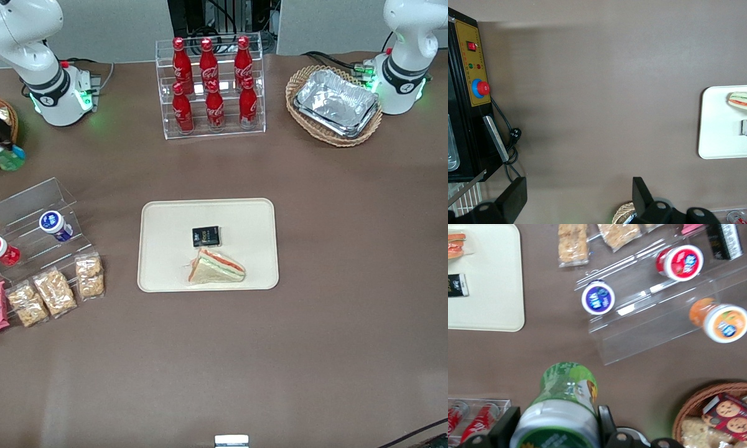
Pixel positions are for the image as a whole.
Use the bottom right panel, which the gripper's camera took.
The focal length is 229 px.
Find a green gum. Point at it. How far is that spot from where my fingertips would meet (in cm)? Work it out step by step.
Where the fingertips would meet: at (560, 414), depth ~ 15.5 cm
Green gum: at (563, 422), depth ~ 12.0 cm
Forward = object depth - fingertip depth = 12.0 - 15.5 = -3.5 cm
Right of the fingertips ~ 0.4 cm
Down from the fingertips ~ -0.8 cm
Distance = sqrt(forward**2 + right**2 + down**2) = sqrt((-3.5)**2 + 0.4**2 + (-0.8)**2) = 3.6 cm
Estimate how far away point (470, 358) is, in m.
0.649
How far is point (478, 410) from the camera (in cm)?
69.4
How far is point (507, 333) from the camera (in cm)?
61.2
